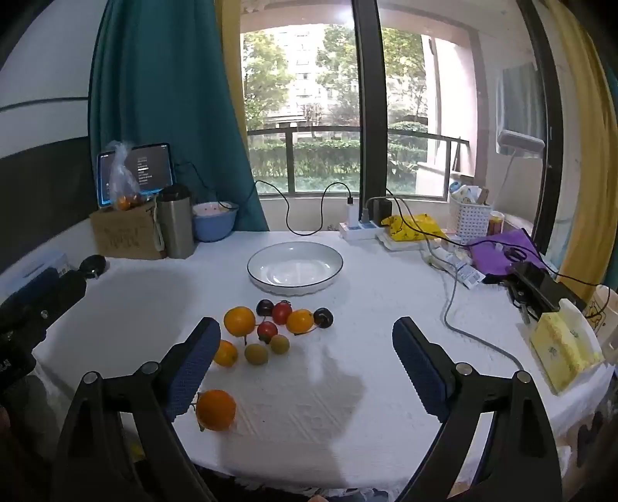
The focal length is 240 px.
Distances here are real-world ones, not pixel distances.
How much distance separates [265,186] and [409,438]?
221.6 centimetres

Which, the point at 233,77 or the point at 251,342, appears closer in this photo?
the point at 251,342

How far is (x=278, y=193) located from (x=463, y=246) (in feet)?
6.20

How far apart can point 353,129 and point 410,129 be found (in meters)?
0.57

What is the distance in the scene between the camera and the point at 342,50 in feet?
4.87

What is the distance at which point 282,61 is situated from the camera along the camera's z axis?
5.193 feet

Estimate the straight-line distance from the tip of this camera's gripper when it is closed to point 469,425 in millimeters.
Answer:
100

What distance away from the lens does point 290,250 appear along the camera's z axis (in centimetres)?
50.8

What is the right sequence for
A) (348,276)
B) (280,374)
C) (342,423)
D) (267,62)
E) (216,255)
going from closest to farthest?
(342,423) → (280,374) → (348,276) → (216,255) → (267,62)

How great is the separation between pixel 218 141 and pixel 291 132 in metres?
1.57

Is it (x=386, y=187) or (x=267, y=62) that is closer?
(x=386, y=187)

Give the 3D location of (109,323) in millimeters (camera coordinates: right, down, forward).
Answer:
(-341, 124, 293)

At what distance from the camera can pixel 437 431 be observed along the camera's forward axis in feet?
0.52

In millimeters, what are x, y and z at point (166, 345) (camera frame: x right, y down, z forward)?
(-197, 132, 276)

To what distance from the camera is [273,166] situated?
6.821ft

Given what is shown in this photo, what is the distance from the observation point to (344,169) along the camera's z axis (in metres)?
2.07

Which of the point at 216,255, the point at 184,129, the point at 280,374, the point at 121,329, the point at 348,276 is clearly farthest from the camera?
the point at 184,129

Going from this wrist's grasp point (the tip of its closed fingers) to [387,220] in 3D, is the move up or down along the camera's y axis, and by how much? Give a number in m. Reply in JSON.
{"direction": "up", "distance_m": 0.115}

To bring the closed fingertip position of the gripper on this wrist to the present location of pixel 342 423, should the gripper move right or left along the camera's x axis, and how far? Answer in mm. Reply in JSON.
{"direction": "right", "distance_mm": 35}

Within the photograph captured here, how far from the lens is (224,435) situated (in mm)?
172

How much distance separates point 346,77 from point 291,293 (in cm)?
205.6

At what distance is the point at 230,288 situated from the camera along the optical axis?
413mm

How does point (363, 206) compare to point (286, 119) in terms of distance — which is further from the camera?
point (286, 119)

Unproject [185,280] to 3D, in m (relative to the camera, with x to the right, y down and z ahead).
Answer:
(-0.241, 0.057, 0.433)

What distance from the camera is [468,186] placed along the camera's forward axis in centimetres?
48.7

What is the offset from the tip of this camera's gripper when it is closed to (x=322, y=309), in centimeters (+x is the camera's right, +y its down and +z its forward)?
(2.2, 4.3, 19.1)

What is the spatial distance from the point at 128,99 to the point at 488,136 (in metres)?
2.55
